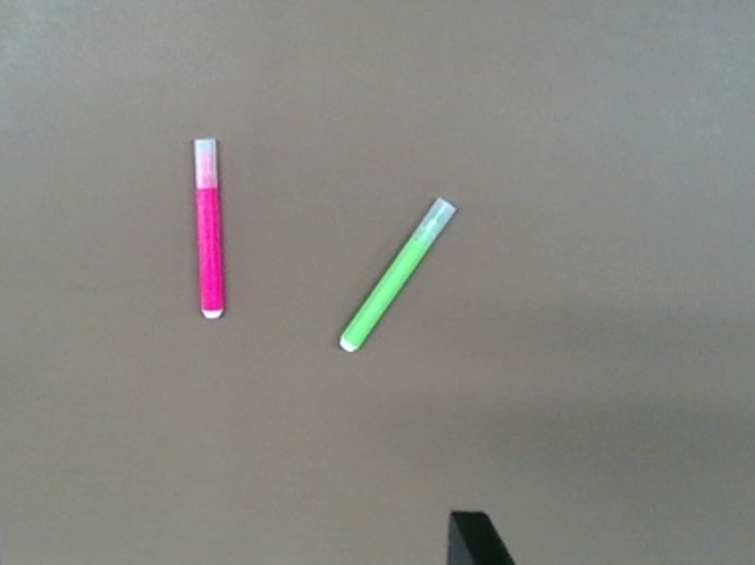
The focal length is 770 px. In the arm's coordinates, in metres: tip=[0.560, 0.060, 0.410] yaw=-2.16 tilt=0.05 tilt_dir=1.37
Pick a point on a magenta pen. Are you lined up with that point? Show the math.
Magenta pen: at (210, 230)
Where the gripper would land: (288, 256)
Error right in the picture: about -0.058 m
Error up in the picture: about 0.022 m
Picture right, in the arm's axes = (cos(yaw), sin(yaw)) = (cos(-2.16), sin(-2.16)) = (-0.556, -0.831)
Picture up, in the arm's axes = (-sin(yaw), cos(yaw)) = (0.831, -0.556)
Move = error right * picture right + error up * picture up = -0.058 * (-0.556, -0.831) + 0.022 * (0.831, -0.556) = (0.051, 0.036) m
Goal = tip + move = (0.560, 0.060) + (0.051, 0.036) = (0.611, 0.096) m
Distance to move = sqrt(0.051^2 + 0.036^2) = 0.062 m
Lined up (within 0.02 m)? 0.062 >= 0.02, so no
